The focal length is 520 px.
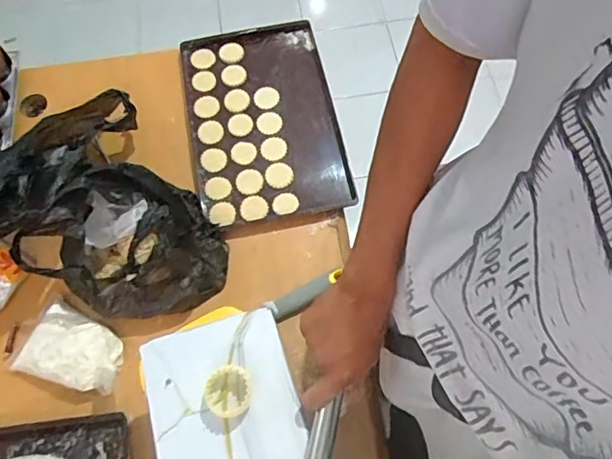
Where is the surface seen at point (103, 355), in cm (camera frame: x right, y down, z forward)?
(-27.4, 16.6, 71.7)

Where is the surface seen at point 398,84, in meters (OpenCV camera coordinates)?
(0.089, -0.142, 0.499)

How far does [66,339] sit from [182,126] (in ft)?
1.278

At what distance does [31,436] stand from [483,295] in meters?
0.618

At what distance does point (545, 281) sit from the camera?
1.027 feet

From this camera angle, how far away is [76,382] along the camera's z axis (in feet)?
2.319

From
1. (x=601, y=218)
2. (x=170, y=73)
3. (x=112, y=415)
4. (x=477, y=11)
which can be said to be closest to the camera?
(x=601, y=218)

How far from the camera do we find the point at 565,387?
32.3 centimetres

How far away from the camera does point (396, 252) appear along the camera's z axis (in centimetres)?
54.4

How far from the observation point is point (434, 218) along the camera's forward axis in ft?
1.540

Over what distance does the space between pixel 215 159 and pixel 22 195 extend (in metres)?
0.293

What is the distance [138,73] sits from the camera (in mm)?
956

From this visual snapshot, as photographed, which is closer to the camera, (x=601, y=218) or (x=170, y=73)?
(x=601, y=218)

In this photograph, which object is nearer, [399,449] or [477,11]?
[477,11]

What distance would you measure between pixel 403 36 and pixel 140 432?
1.727 m

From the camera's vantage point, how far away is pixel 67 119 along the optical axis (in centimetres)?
80.2

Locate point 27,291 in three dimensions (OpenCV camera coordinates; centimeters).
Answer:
(-40.8, 8.8, 76.5)

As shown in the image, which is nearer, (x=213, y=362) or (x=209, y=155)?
(x=213, y=362)

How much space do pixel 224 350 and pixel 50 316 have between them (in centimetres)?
28.8

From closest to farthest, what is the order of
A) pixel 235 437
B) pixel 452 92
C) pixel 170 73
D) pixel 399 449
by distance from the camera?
pixel 452 92 < pixel 235 437 < pixel 399 449 < pixel 170 73

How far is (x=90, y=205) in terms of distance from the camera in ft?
2.331

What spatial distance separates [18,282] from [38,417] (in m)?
0.187

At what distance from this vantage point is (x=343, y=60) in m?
1.977
